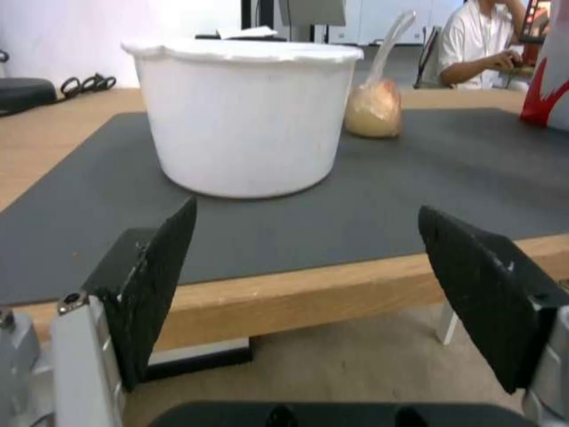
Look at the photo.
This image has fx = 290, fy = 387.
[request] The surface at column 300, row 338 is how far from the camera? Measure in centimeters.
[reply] Roughly 116.9 cm.
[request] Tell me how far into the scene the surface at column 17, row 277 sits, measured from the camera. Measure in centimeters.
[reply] It's roughly 16.5 cm from the lens.
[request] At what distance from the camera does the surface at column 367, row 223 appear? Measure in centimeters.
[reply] Roughly 23.3 cm.
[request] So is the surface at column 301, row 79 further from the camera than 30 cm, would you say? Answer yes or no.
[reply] No.
